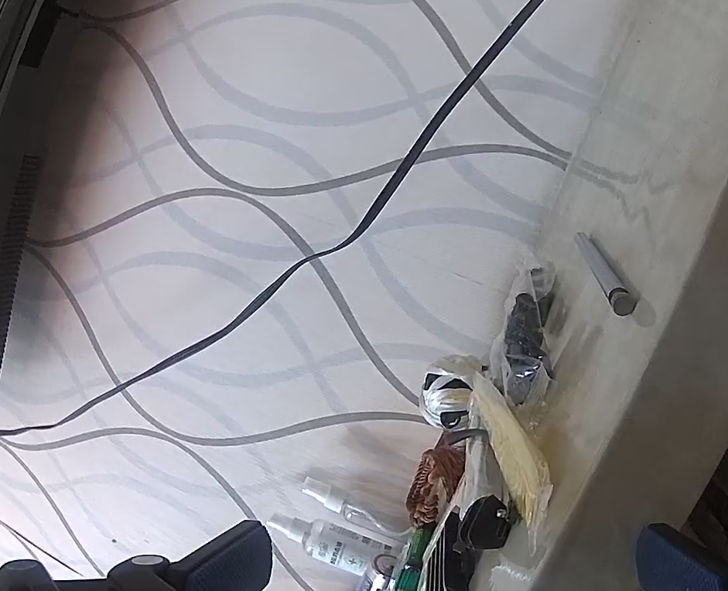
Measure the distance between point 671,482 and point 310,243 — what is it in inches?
16.80

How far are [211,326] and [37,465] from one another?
0.34m

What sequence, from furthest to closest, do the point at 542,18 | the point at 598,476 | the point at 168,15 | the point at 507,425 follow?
1. the point at 168,15
2. the point at 542,18
3. the point at 507,425
4. the point at 598,476

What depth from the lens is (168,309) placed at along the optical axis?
0.57 metres

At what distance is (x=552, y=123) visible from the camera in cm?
46.2

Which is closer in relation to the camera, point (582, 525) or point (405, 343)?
point (582, 525)

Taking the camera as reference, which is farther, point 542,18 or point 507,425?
point 542,18

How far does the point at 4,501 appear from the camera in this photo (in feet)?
2.18

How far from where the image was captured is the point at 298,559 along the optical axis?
571 millimetres

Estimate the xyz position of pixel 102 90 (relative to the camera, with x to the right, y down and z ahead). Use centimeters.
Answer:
(-28.7, -22.8, 55.6)

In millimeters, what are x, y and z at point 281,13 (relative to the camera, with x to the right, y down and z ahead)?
(-87, -271, 506)

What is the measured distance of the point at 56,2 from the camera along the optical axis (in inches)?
16.90

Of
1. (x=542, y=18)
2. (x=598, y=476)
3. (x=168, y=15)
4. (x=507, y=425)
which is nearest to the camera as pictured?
(x=598, y=476)

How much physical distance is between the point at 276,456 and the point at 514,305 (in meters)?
0.36

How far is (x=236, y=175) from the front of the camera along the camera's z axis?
53.3 centimetres

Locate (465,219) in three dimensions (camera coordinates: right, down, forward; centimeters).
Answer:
(8.5, -6.6, 49.1)

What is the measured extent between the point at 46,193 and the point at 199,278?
231 mm

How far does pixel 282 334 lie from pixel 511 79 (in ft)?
1.01

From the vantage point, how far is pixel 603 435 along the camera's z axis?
136 mm

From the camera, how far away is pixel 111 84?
21.78 inches

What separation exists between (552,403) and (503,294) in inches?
11.69

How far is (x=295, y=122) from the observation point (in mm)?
514
